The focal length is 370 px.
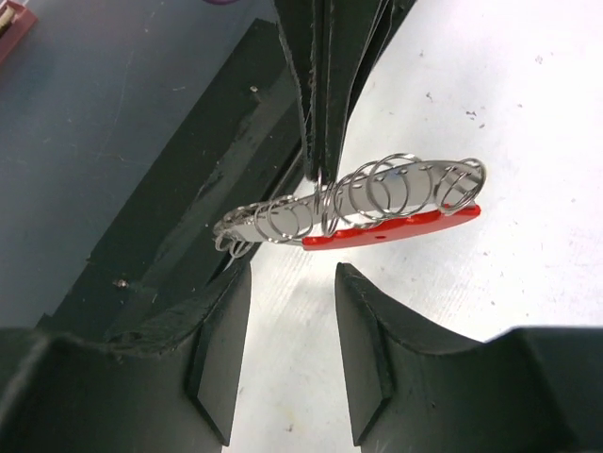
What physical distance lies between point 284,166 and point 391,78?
14.0cm

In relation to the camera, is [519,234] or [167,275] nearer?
[519,234]

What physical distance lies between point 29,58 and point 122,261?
1.128 ft

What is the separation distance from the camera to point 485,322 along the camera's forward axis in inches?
11.24

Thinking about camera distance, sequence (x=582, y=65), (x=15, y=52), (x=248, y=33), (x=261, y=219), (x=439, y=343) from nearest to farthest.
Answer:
(x=439, y=343) → (x=261, y=219) → (x=582, y=65) → (x=248, y=33) → (x=15, y=52)

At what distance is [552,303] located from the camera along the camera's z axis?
0.917ft

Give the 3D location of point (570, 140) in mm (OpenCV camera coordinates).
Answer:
(232, -73, 314)

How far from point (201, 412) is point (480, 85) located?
14.70 inches

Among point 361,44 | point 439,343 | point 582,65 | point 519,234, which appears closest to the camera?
point 439,343

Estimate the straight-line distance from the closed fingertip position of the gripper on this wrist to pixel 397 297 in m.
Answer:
0.181

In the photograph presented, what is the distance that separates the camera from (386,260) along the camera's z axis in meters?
0.316

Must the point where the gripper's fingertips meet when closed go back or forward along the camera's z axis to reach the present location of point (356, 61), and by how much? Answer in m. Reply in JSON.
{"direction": "back", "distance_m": 0.029}

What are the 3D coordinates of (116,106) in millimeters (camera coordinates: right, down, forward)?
(-218, -142, 438)

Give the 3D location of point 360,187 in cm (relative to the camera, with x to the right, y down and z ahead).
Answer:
(2.3, -1.5, 14.4)

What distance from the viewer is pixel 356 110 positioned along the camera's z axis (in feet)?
1.206

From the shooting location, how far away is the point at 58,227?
0.402 metres

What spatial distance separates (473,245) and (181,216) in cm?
27.2

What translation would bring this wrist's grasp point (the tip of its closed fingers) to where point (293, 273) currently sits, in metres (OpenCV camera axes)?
(-0.002, 0.024, 0.182)

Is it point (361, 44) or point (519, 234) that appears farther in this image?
point (519, 234)

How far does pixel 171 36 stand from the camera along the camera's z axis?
0.456 m

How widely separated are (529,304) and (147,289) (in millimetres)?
332

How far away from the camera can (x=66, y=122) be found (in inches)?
17.61

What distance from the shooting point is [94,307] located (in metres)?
0.362

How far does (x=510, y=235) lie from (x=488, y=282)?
0.044 m

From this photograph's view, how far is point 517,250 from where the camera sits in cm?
29.6

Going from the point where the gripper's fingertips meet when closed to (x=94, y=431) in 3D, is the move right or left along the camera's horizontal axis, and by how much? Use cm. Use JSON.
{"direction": "left", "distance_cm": 2.1}
